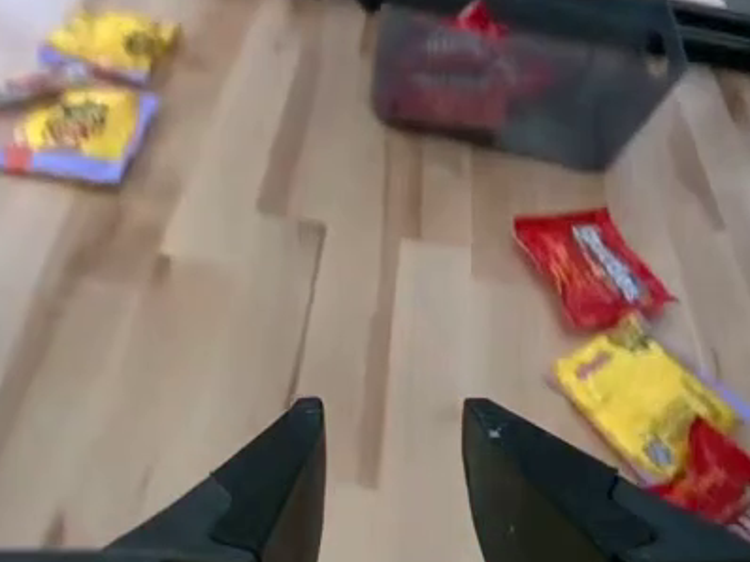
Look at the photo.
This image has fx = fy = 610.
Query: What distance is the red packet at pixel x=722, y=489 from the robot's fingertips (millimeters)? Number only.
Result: 228
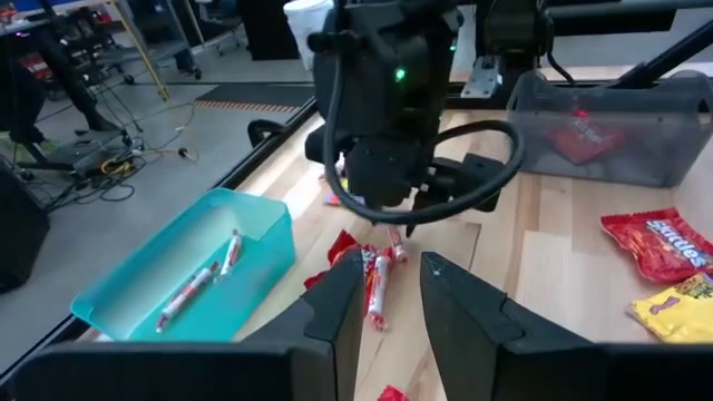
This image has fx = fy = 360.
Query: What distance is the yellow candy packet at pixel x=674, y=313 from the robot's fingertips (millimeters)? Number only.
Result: 284
